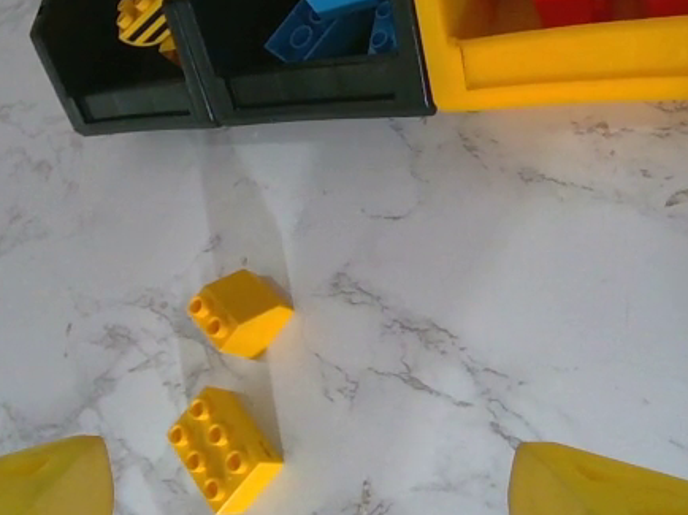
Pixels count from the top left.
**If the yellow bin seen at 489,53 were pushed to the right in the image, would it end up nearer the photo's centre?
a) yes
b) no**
b)

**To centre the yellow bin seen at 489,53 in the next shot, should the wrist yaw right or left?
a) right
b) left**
a)

